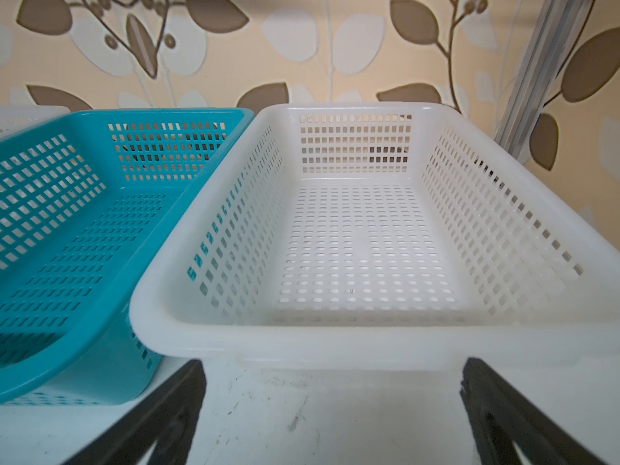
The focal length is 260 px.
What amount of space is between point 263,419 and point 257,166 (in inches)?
8.48

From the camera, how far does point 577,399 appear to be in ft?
0.582

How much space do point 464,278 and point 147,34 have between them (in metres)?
0.524

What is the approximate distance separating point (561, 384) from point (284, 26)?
507mm

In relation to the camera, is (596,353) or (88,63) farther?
(88,63)

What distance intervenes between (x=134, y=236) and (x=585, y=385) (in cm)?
47.9

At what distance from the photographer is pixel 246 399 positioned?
0.658 feet

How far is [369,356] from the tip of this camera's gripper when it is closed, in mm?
24

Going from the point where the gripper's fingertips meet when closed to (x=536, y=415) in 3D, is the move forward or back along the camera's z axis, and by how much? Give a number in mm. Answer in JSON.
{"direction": "back", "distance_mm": 29}

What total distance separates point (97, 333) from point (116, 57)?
453 millimetres

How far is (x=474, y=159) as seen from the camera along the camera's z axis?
0.254 meters

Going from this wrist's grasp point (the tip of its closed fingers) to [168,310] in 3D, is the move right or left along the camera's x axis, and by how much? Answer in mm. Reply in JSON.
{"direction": "left", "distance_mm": 78}

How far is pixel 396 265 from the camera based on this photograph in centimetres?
27.5

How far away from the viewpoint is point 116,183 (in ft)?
1.384

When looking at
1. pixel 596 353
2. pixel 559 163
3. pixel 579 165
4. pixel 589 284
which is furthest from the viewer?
pixel 559 163

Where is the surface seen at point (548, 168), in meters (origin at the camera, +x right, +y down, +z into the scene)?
(0.335, -0.084, 0.336)

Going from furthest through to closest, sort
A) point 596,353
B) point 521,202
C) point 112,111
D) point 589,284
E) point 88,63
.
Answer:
point 88,63, point 112,111, point 521,202, point 589,284, point 596,353

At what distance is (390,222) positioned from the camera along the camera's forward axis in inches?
13.03

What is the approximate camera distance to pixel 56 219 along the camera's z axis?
13.76 inches

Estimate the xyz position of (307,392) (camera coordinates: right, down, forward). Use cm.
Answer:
(0.0, 11.2, 19.9)

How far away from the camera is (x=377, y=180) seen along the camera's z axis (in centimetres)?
40.9

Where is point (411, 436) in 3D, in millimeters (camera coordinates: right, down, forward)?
(69, 128, 173)

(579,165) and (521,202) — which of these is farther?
(579,165)

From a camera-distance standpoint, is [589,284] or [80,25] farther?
[80,25]

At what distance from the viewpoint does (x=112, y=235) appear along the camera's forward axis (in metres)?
0.361

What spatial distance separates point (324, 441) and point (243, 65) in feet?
1.531

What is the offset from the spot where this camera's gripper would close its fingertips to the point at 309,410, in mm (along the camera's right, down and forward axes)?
(-8, 70, 95)
